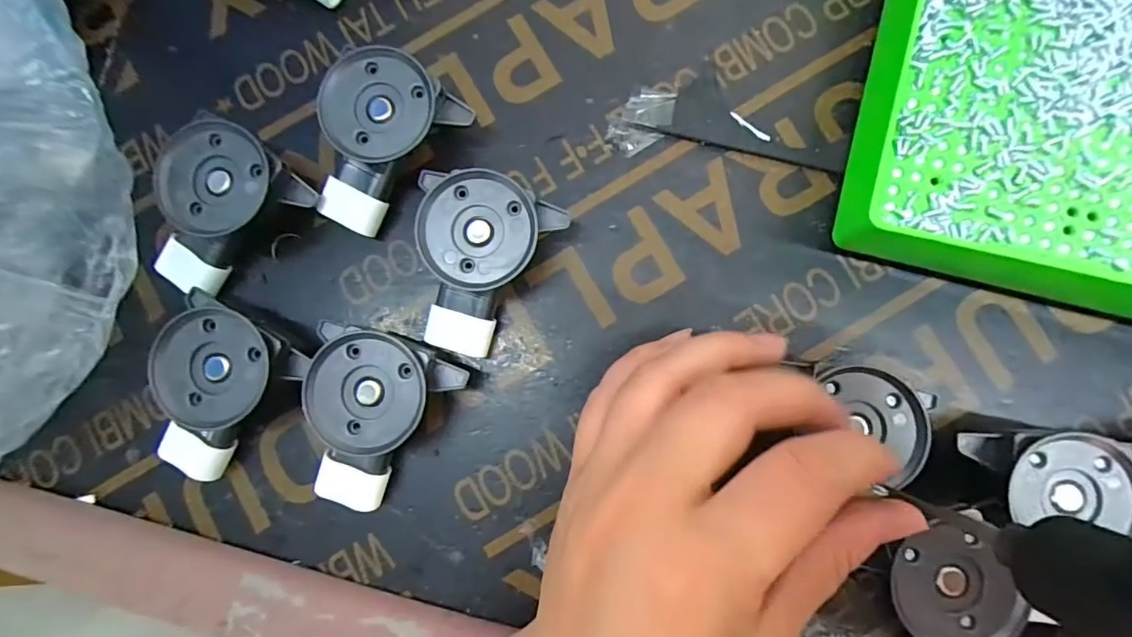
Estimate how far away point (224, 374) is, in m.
0.177
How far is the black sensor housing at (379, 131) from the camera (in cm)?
19.9
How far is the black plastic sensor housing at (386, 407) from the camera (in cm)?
18.8
